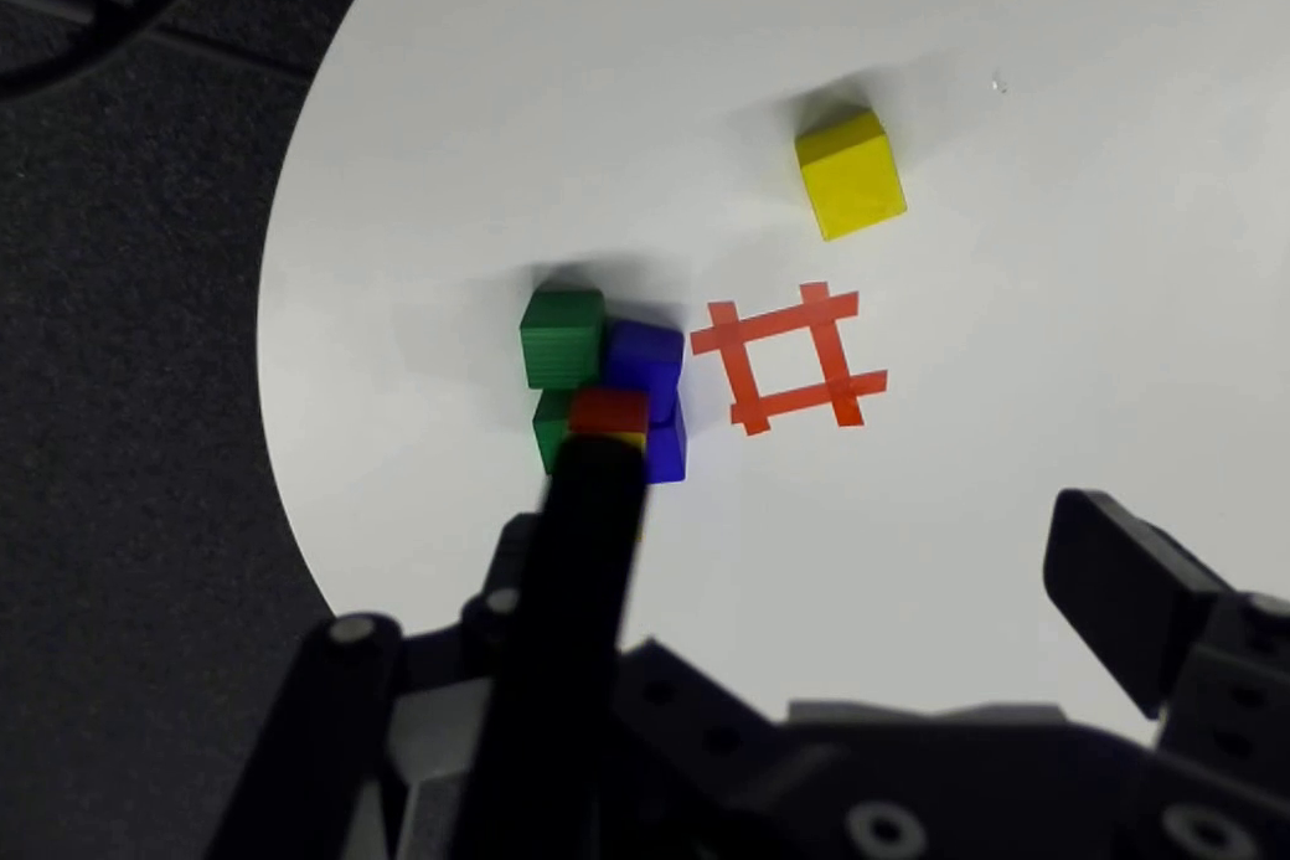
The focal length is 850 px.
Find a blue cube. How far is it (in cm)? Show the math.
Position in the image: (641, 367)
Opposite edges: (604, 366), (678, 377)
Apparent size = sqrt((678 - 604)^2 + (377 - 366)^2) = 75 px
Actual size ≈ 5.0 cm
Distance = focal length * actual size / apparent size = 850 * 5.0 / 75 = 56.7 cm
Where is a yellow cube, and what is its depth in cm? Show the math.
Position in the image: (845, 150)
Opposite edges: (832, 126), (869, 225)
Apparent size = sqrt((869 - 832)^2 + (225 - 126)^2) = 106 px
Actual size ≈ 6.3 cm
Distance = focal length * actual size / apparent size = 850 * 6.3 / 106 = 50.5 cm
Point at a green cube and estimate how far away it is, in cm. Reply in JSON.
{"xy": [553, 408], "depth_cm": 59.8}
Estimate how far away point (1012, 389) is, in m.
0.607
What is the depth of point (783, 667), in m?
0.786
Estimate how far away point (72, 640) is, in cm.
202.8
